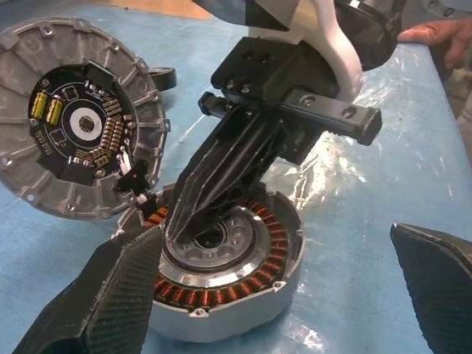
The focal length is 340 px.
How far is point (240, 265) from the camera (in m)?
0.14
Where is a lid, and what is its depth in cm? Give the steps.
Pixel: (66, 105)
Endpoints: (39, 209), (103, 32)
Size in pixels = √((103 - 39)² + (209 - 32)²) = 188 px
Real size ≈ 7.9 cm
Distance = focal length · real size / size in pixels = 340 · 7.9 / 188 = 14.3 cm
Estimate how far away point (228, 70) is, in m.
0.14
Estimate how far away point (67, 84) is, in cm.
13.7
